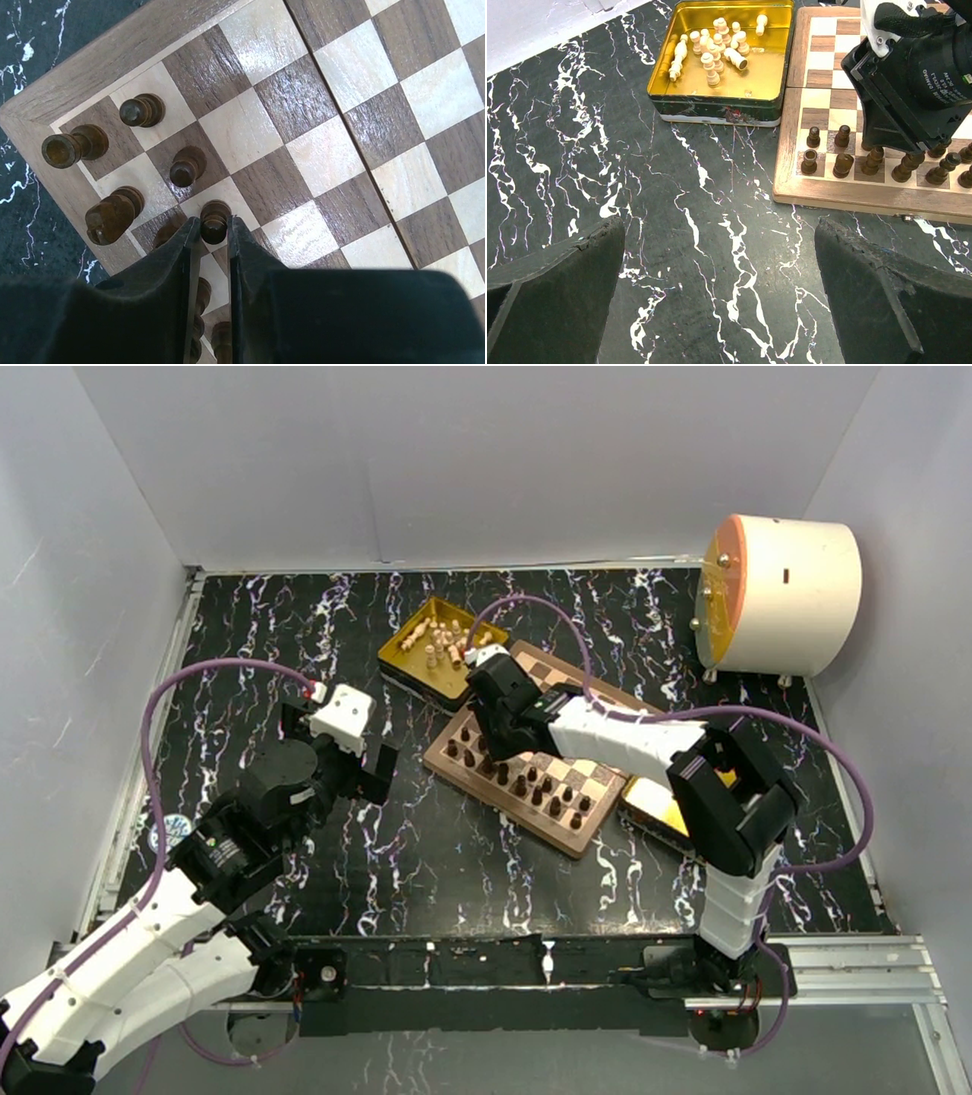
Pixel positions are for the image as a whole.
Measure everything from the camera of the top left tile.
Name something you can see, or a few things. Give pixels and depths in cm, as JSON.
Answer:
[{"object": "dark pawn", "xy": [215, 215], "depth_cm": 15.4}, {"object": "board", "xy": [333, 144], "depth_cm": 15.6}]

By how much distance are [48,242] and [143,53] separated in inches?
5.11

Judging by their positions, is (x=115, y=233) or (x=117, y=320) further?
(x=115, y=233)

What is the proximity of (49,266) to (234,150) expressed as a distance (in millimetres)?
141

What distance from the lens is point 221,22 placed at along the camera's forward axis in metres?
0.143

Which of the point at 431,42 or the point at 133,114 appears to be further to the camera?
the point at 431,42

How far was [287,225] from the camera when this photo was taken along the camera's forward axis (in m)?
0.166

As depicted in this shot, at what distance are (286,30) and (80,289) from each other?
13.7 cm

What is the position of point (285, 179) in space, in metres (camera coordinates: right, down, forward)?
(0.020, -0.001, 0.160)

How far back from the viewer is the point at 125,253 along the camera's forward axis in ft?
0.558

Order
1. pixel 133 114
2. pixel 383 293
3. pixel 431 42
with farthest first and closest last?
pixel 431 42, pixel 133 114, pixel 383 293

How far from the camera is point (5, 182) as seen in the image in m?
0.185

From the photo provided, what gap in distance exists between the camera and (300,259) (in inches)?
6.75

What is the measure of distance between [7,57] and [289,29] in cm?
14.7

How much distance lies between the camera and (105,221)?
128 millimetres

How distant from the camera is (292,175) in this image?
16.0 centimetres

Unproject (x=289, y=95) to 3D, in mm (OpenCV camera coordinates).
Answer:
(21, -39, 151)

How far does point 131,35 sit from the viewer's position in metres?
0.143
